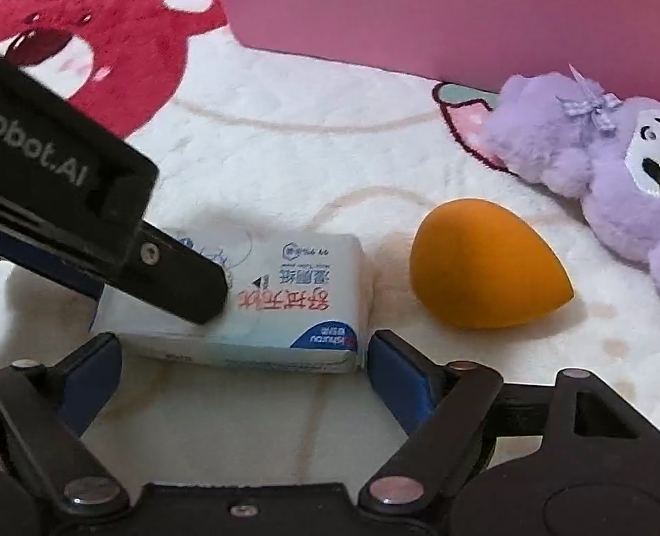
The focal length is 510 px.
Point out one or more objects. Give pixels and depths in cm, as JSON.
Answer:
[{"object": "orange egg-shaped sponge", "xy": [484, 272], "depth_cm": 14.3}, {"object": "purple plush toy", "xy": [629, 168], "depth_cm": 16.0}, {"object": "white tissue pack", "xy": [305, 299], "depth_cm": 13.1}]

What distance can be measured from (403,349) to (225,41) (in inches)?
8.30

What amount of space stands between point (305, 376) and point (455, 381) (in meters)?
0.064

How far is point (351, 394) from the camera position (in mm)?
151

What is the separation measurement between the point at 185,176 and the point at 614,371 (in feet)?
0.583

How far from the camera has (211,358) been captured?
141 millimetres

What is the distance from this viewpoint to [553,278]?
0.477 ft

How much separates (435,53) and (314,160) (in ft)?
0.269

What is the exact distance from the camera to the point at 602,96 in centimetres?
17.7

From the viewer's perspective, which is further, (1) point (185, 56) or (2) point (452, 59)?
(1) point (185, 56)

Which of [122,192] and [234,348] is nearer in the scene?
[122,192]

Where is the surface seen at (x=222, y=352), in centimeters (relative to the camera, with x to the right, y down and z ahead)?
(-2.8, 2.3, 13.3)

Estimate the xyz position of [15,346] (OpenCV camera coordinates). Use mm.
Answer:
(-108, 30, 155)

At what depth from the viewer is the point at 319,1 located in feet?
0.713

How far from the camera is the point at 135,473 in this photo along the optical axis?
0.134 meters

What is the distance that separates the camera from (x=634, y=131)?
0.165 metres

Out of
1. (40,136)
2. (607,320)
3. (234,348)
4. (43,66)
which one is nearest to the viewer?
(40,136)

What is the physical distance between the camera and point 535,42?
0.198 meters
